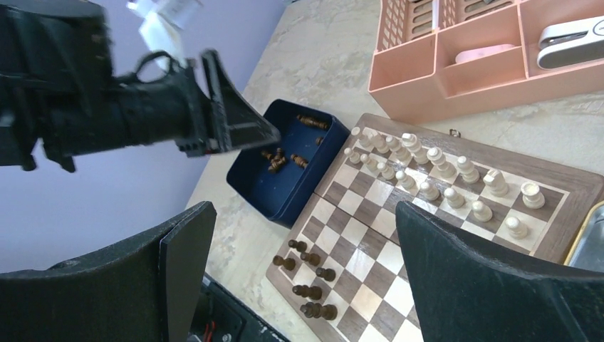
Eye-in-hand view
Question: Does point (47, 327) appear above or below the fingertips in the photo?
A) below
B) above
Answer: A

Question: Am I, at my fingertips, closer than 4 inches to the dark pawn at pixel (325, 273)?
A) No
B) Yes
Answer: A

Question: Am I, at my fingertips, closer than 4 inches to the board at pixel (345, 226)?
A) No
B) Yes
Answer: A

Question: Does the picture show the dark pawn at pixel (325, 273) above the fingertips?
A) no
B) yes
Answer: A

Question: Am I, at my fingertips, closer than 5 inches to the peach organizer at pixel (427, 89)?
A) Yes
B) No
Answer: B

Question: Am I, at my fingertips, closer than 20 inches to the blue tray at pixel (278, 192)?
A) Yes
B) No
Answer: A

